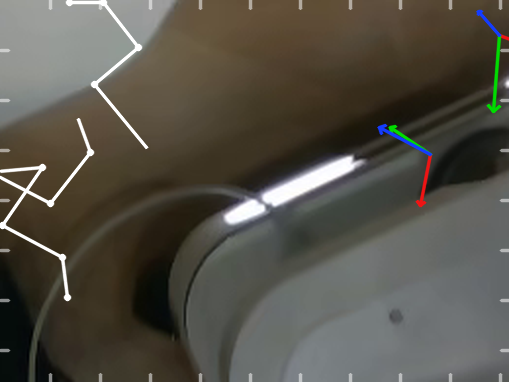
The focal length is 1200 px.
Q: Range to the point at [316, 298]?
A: The camera is 0.75m from the point at [316, 298].
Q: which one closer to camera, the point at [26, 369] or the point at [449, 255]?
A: The point at [449, 255] is closest.
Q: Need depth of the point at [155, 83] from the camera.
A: 1.24m, roughly.
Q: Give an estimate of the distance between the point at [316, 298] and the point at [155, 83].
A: 0.53m or so.
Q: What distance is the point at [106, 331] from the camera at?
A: I'd say 1.24m.
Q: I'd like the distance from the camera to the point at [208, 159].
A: Approximately 1.26m.
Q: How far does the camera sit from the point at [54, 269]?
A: Roughly 1.23m.
